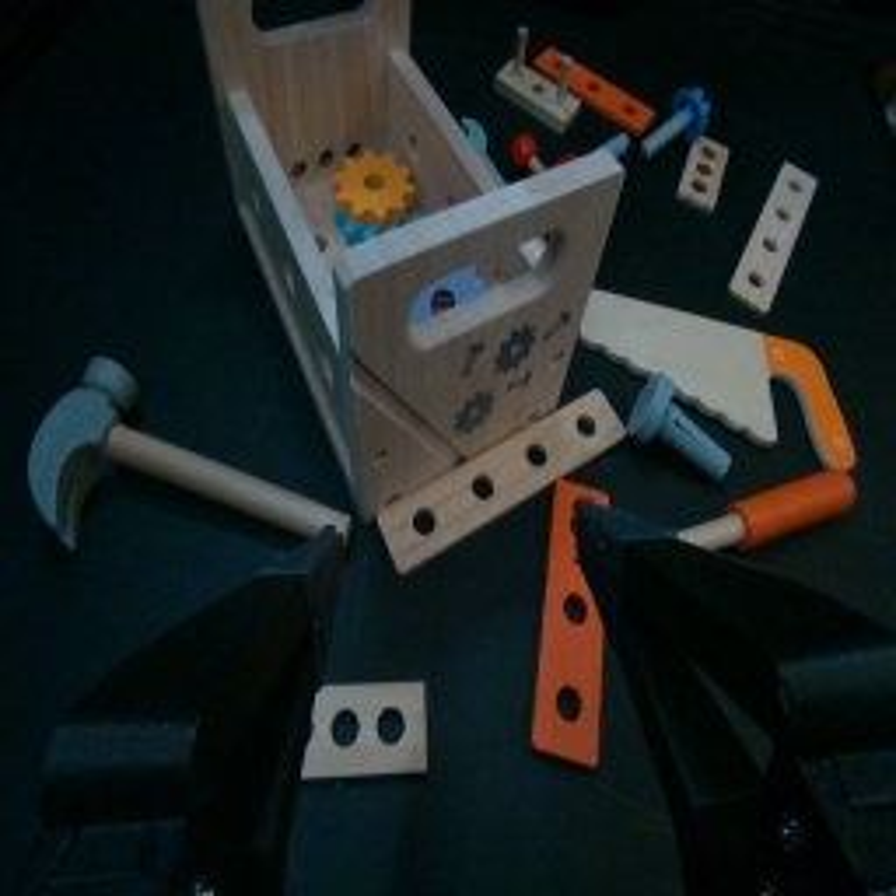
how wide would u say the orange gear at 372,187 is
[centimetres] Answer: 5.0 cm
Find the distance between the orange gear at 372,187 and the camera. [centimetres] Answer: 36.4 cm
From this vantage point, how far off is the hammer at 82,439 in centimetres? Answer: 26.5 cm
